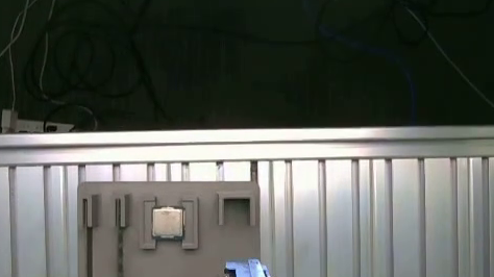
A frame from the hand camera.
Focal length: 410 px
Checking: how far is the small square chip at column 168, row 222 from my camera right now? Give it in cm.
45.5
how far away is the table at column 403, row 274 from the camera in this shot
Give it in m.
0.485
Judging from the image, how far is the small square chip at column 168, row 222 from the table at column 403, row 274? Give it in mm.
281
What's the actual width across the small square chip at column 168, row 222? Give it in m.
0.034
